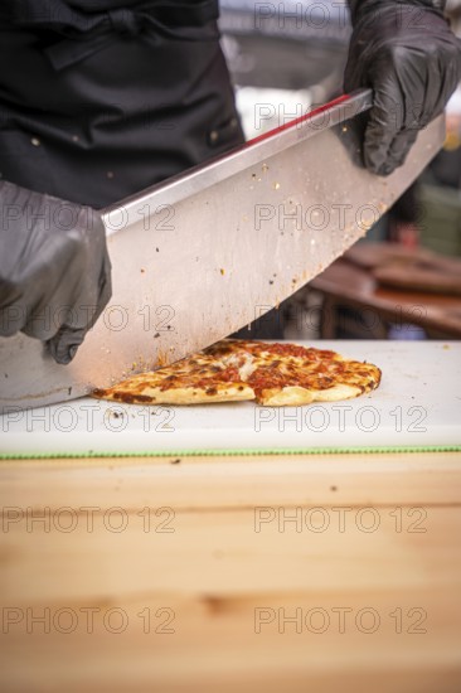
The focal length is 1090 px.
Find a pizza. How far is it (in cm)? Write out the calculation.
Pixel: (251, 377)
Endpoints: (95, 392), (379, 372)
Apparent size = √((379 − 95)² + (392 − 372)²) = 285 px
True size ≈ 26.0 cm
Depth = focal length × true size / apparent size = 1090 × 26.0 / 285 = 99.4 cm
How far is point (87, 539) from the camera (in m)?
0.885
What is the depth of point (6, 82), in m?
1.136
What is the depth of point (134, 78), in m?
1.171
